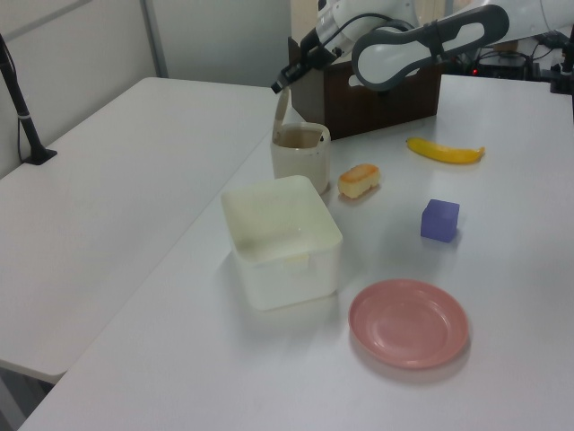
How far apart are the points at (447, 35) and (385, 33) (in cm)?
10.9
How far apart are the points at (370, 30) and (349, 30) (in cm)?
4.0
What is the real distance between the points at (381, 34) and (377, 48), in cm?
2.9
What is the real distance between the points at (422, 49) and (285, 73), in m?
0.302
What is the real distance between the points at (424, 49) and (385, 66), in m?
0.069
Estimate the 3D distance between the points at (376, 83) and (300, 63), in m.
0.207
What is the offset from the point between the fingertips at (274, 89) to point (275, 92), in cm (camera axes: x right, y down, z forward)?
0.2, 0.9, -1.4
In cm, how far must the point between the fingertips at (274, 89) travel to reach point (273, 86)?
1.9
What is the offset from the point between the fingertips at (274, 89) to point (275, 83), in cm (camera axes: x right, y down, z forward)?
0.2, -0.9, -1.8
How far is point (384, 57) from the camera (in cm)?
91.7
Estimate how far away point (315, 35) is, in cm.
106.7
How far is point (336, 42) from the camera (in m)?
1.032
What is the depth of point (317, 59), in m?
1.078
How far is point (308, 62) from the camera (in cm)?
108.7
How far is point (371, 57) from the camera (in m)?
0.925
